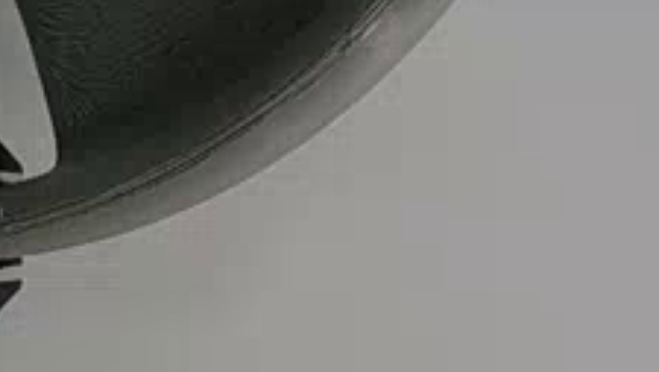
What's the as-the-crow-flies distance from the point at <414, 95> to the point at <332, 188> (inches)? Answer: 1.9 inches
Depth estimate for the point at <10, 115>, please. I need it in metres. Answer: 0.249 metres
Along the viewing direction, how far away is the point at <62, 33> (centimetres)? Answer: 13.8 centimetres
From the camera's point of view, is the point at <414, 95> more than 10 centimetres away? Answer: yes
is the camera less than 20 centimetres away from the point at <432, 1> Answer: yes
